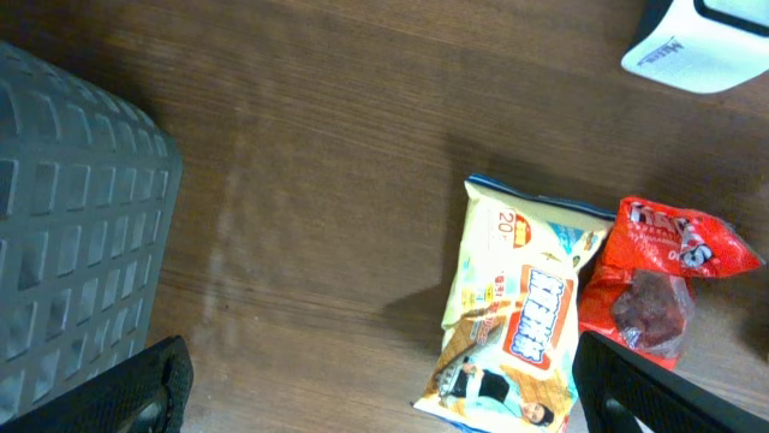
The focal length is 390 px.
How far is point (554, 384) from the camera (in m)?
0.318
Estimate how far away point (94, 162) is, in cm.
21.9
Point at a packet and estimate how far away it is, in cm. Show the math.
Position in the image: (500, 389)
Edges: (450, 297), (575, 326)
Size in the image = sqrt((575 - 450)**2 + (326 - 297)**2) = 128 px
Physical size ~ 10.3 cm
Distance = focal length * physical size / size in the image = 390 * 10.3 / 128 = 31.4 cm
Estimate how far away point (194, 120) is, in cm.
34.9
